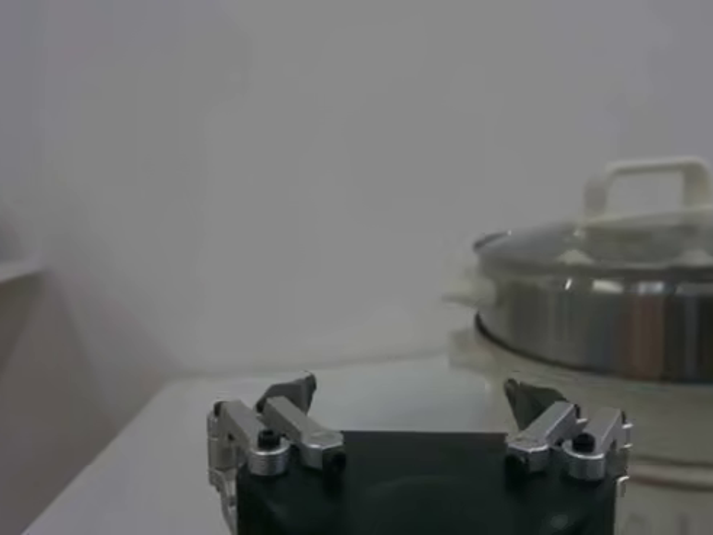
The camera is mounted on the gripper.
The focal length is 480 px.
lens-to-pixel (x=275, y=228) distance - 75.0 cm
pixel (x=251, y=268) depth estimate - 76.3 cm
pixel (x=321, y=313) camera distance - 77.2 cm
depth reading for pixel (x=260, y=147) - 72.8 cm
pixel (x=456, y=380) depth (from camera) - 67.3 cm
